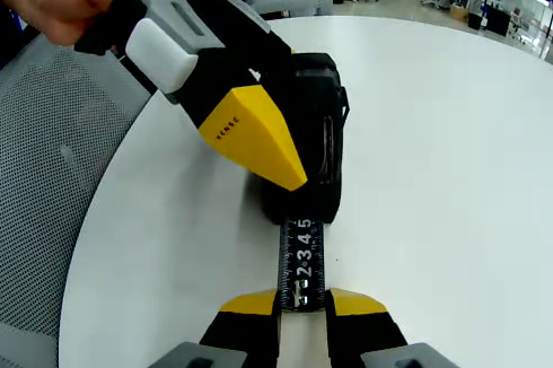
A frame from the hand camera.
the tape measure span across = 0.023 metres
